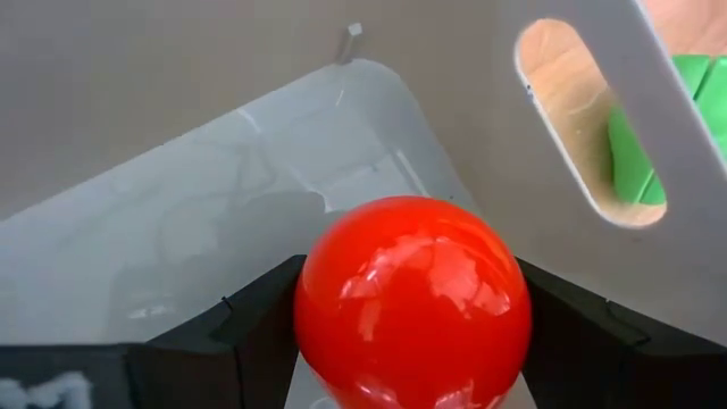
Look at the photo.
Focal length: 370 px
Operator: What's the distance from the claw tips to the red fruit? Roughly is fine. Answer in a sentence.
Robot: That's about 4 cm.
